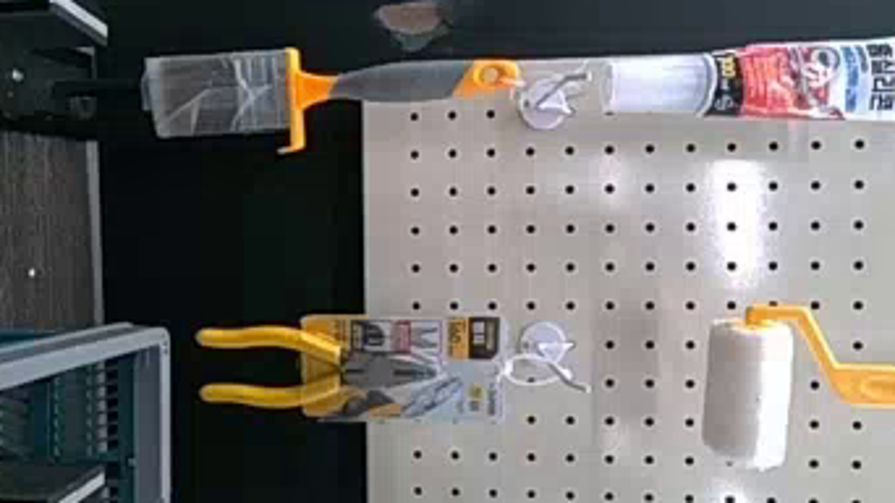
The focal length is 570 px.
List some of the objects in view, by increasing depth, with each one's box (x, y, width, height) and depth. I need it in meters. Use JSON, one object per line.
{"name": "white paint roller", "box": [701, 320, 95, 152], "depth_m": 0.321}
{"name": "orange and gray brush", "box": [141, 47, 380, 105], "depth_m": 0.361}
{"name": "yellow-handled pliers", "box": [196, 327, 241, 82], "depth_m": 0.378}

